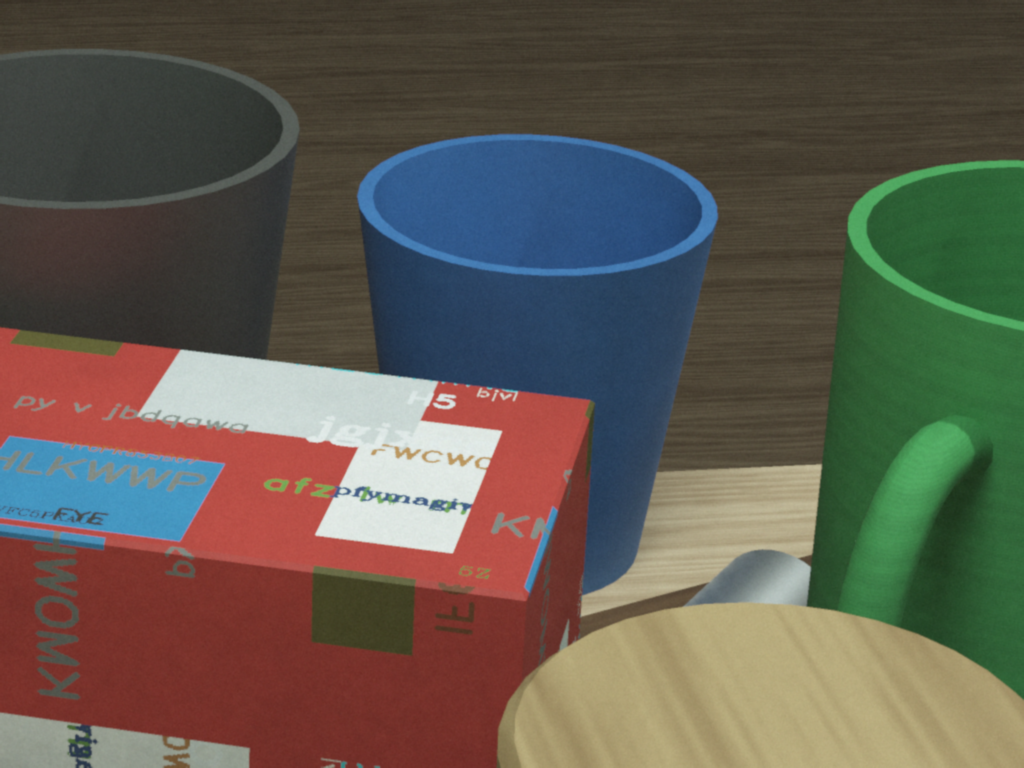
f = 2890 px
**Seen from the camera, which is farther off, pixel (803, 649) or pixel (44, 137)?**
pixel (44, 137)

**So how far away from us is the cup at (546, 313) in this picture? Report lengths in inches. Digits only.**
21.2

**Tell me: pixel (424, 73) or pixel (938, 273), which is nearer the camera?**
pixel (938, 273)

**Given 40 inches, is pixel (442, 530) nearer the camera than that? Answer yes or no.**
Yes.

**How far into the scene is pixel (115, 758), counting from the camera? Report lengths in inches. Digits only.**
17.7

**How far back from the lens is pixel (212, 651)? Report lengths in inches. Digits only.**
17.2

